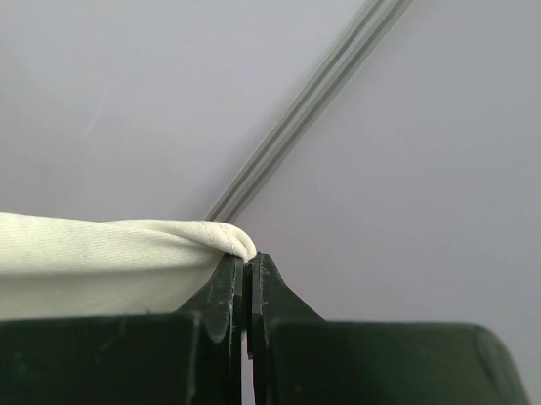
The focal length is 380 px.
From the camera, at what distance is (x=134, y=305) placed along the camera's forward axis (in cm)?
15.9

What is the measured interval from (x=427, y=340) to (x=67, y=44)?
44.7 centimetres

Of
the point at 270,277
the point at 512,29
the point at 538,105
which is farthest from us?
the point at 512,29

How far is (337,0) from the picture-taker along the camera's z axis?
0.470m

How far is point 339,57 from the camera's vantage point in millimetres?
502

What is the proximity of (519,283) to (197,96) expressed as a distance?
15.81 inches

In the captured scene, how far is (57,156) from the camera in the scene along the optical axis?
46.3cm

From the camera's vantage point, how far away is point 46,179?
479mm

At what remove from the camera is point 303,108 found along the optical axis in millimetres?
534

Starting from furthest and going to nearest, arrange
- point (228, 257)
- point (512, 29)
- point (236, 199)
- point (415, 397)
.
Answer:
point (236, 199) → point (512, 29) → point (228, 257) → point (415, 397)

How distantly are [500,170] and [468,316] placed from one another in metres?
0.144

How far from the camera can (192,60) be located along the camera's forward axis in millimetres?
450

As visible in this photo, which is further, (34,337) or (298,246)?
(298,246)

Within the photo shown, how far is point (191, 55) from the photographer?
17.49 inches

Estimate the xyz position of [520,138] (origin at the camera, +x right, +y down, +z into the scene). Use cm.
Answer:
(23.2, -6.0, 36.2)

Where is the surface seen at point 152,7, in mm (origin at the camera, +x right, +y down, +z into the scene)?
(-121, -201, 392)

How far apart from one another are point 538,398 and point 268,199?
1.278ft

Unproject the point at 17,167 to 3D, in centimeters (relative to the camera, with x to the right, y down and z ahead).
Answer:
(-30.7, -4.3, 45.0)

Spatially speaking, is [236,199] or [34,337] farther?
[236,199]

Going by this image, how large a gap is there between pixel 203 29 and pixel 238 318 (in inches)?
16.48

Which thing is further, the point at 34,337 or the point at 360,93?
the point at 360,93

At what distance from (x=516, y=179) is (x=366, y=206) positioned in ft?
0.513

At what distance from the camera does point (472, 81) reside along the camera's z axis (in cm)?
40.1
